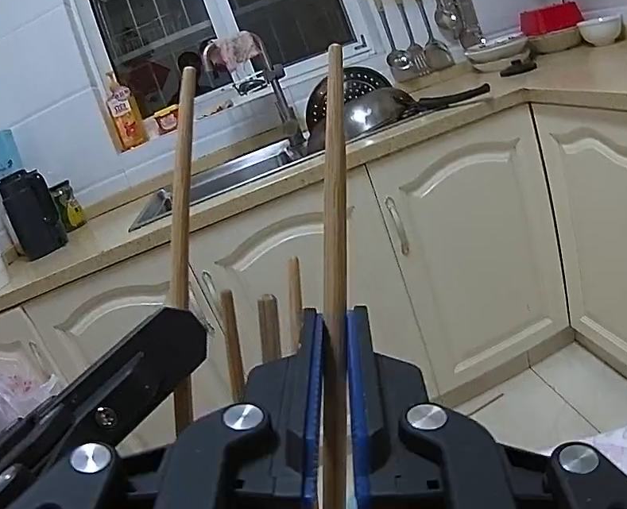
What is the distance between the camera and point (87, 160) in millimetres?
1457

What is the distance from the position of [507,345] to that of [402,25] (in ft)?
3.521

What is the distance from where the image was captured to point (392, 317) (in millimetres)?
1163

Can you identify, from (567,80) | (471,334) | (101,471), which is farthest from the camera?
(471,334)

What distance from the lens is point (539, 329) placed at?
1277 millimetres

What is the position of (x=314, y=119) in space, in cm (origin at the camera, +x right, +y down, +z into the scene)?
(0.1, -36.6, 130.0)

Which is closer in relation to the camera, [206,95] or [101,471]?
[101,471]

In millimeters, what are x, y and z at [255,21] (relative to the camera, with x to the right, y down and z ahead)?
(-203, -776, 1513)

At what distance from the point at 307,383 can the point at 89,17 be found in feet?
5.597

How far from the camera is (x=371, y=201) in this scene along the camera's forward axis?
1061 mm

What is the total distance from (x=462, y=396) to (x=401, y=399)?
1323 millimetres

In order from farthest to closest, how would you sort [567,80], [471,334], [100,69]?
[100,69] → [471,334] → [567,80]

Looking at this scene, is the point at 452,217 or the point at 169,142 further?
the point at 169,142

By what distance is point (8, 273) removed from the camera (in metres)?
1.091

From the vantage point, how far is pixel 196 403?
114.8 cm

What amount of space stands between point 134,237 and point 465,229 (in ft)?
2.466

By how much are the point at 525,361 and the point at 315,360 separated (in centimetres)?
138.3

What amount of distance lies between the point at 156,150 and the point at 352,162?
2.600ft

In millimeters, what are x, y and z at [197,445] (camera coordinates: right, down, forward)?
(-19, 32, 75)

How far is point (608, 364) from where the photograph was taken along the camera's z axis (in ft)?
3.860

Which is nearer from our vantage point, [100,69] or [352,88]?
[352,88]

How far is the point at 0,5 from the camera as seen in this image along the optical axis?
1.220 metres

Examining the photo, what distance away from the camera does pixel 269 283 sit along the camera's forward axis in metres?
1.079
